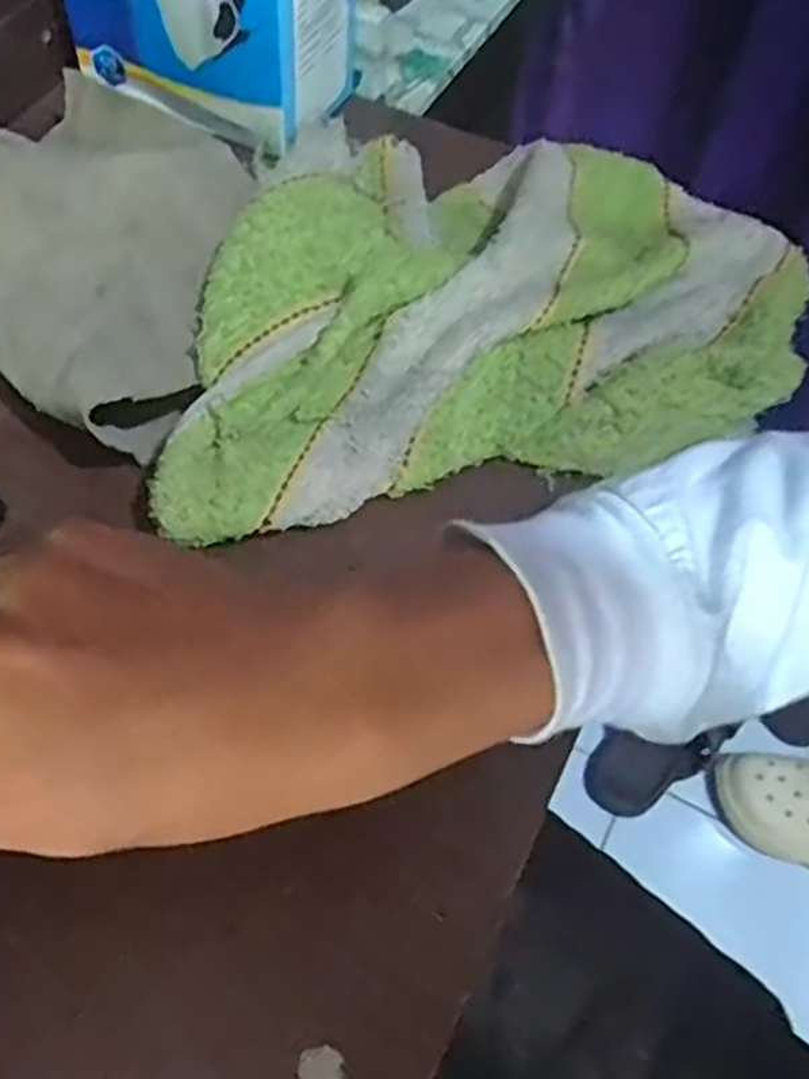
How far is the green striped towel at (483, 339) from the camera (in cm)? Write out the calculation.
Edge pixels: (194, 360), (805, 256)
Physical size ≈ 25.0 cm
Apparent size = √((805 - 194)² + (360 - 256)²) = 620 px
Focal length ≈ 890 px
Distance from the camera = focal length · physical size / apparent size = 890 · 25.0 / 620 = 35.9 cm
